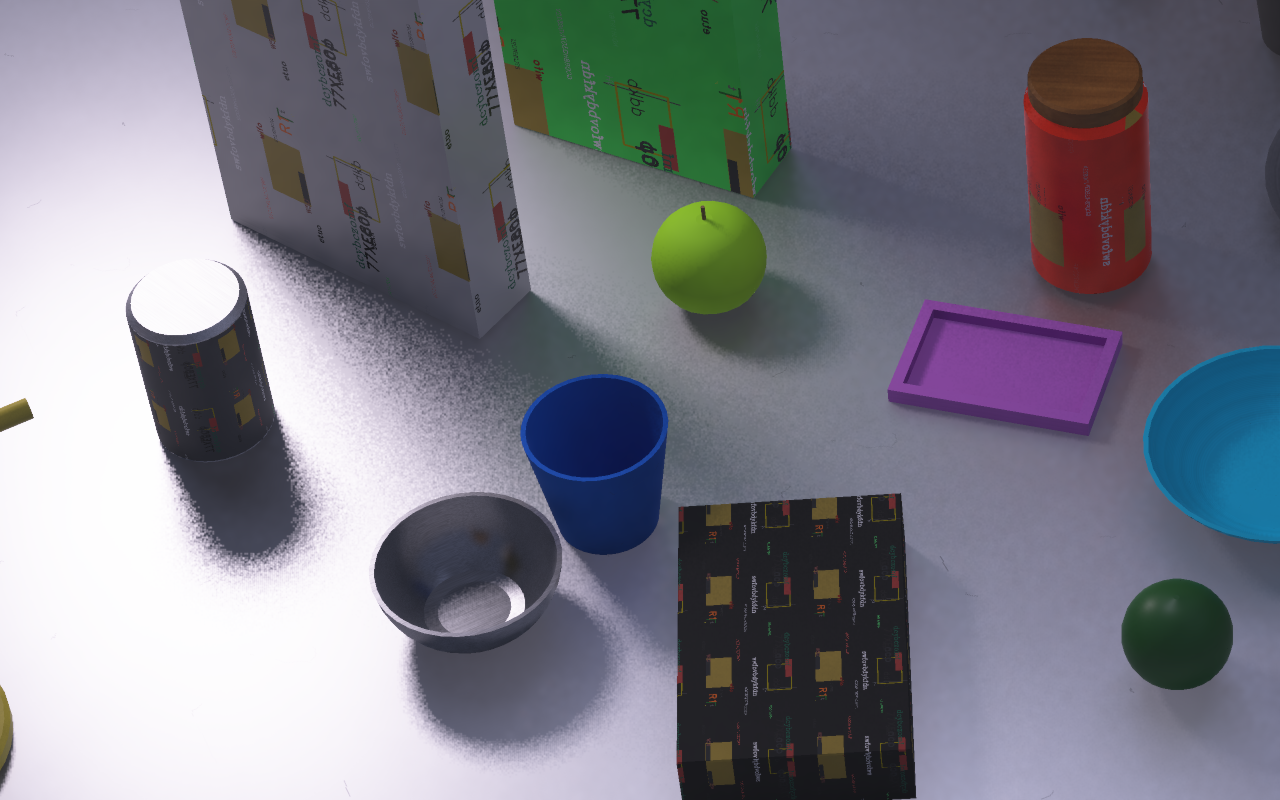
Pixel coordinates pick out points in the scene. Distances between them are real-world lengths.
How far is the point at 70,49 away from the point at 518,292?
1.384 ft

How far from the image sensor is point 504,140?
2.58 metres

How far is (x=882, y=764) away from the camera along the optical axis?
2.33 metres

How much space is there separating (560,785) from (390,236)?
419mm

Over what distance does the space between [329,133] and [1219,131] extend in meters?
0.57

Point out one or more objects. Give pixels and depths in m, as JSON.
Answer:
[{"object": "tray", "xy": [1006, 367], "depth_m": 2.580}, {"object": "box", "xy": [794, 651], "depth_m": 2.385}]

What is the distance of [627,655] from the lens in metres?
2.45

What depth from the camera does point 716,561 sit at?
2.44 m

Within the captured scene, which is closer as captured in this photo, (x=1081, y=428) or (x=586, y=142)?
(x=1081, y=428)

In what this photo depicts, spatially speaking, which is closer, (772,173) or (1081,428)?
(1081,428)

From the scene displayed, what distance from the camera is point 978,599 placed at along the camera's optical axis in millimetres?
2455

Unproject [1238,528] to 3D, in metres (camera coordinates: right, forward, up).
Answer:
(0.348, 2.459, -0.075)

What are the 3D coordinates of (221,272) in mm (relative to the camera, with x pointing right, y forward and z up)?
(-253, 2554, 77)

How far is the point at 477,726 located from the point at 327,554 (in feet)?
0.56

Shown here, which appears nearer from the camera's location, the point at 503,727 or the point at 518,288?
the point at 503,727

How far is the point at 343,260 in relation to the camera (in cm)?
269.3

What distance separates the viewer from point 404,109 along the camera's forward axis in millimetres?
2534

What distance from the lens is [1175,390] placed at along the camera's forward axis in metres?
2.51
